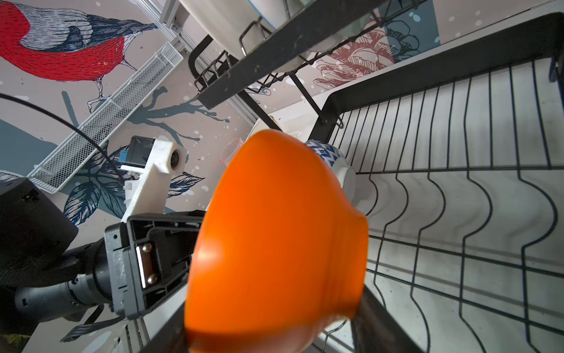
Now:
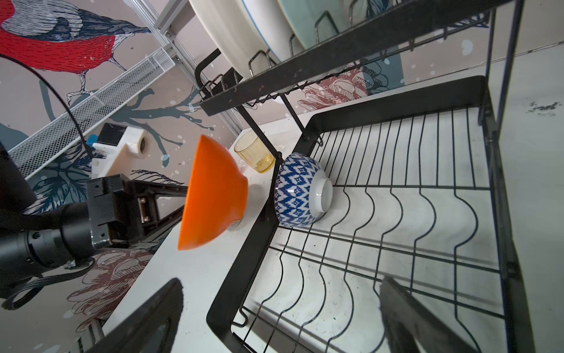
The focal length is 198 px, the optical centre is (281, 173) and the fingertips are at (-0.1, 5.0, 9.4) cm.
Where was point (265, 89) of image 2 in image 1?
[261, 69]
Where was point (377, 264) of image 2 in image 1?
[415, 265]
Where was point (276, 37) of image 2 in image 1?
[268, 0]
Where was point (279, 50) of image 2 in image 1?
[272, 14]
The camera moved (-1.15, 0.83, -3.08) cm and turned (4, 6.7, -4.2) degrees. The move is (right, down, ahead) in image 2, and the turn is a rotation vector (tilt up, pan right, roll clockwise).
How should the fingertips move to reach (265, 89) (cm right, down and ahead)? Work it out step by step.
Same point in image 1: (261, 69)
Lens distortion: small
With the camera's turn undone = (261, 69) rotated by (-4, -6.7, 4.2) degrees = (245, 83)
Parallax in x = 245 − 265 = -20 px
Pixels from centre = 245 − 281 = -36 px
Depth = (focal length × move right − pixels from centre × move ahead) / parallax = (198 × (-1.15) − (-36) × (-3.08)) / (-20) = (-227.7 − 110.88) / (-20) = -338.58 / (-20) = 16.9 cm
Right of the camera ≈ -1.4 cm
Down from the camera ≈ -6.7 cm
From the fingertips = (right, down, depth) − fingertips = (-1.4, -6.7, 16.9) − (-0.1, 5.0, 9.4) = (-1.3, -11.7, 7.5) cm
Between the fingers? no
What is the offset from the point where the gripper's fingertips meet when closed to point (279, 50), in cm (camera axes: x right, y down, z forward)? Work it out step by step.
Same point in image 1: (272, 14)
Lens distortion: small
With the camera's turn undone = (272, 14) rotated by (-4, -6.7, 4.2) degrees = (260, 33)
Parallax in x = 260 − 279 = -19 px
Pixels from centre = 260 − 281 = -21 px
Depth = (focal length × move right − pixels from centre × move ahead) / parallax = (198 × (-1.15) − (-21) × (-3.08)) / (-19) = (-227.7 − 64.68) / (-19) = -292.38 / (-19) = 15.4 cm
Right of the camera ≈ -0.1 cm
Down from the camera ≈ -9.0 cm
From the fingertips = (right, down, depth) − fingertips = (-0.1, -9.0, 15.4) − (-0.1, 5.0, 9.4) = (0.0, -14.0, 6.0) cm
Between the fingers? no
